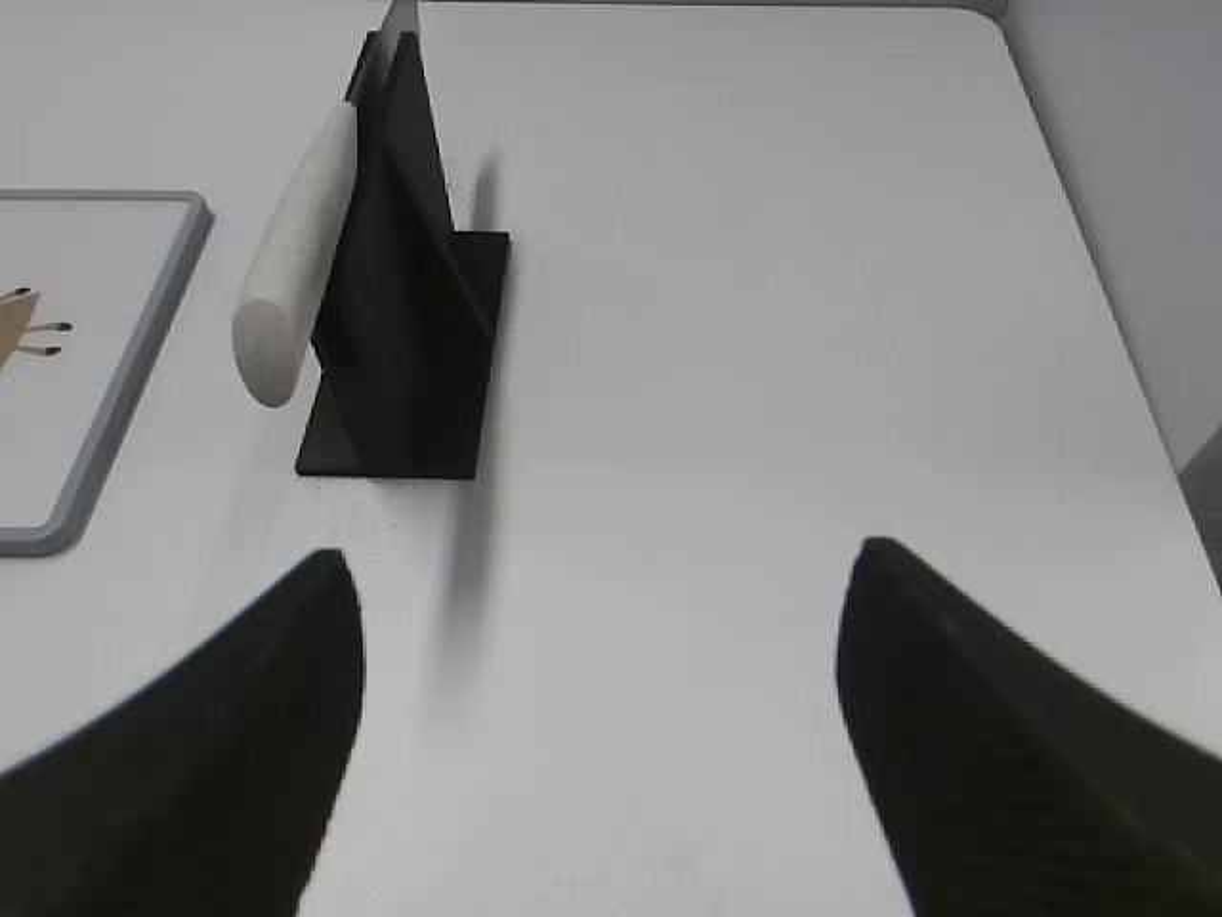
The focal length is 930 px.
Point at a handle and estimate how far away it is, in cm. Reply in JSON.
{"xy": [293, 258], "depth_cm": 28.6}
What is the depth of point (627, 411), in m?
0.432
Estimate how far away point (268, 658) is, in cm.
9.0
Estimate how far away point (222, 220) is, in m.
0.510
